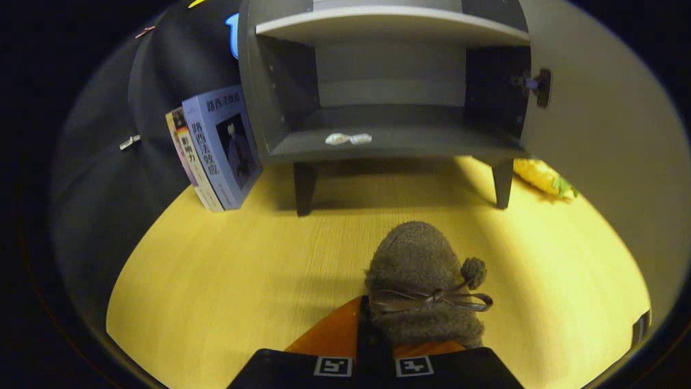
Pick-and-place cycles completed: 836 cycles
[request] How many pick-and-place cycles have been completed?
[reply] 836 cycles have been completed.
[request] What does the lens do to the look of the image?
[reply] Wide fisheye distortion with dark corners
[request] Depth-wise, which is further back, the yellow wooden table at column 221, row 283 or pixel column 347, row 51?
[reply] It would be pixel column 347, row 51.
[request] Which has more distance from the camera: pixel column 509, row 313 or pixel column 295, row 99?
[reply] The farther one is pixel column 295, row 99.
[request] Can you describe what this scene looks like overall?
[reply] A gripper is holding a fuzzy brown item over a yellowish wooden surface, facing a small open grey cabinet on legs. Books stand to the left of the cabinet, and its door is swung open on the right. A black fabric-like item is behind the books, and something yellow and green is partly hidden behind the door.
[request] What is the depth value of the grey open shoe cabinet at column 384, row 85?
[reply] The grey open shoe cabinet at column 384, row 85 sits about 0.462 m away.
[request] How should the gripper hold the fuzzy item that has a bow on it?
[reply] Grip it gently around its soft body and avoid pulling on the bow or the pom-pom.
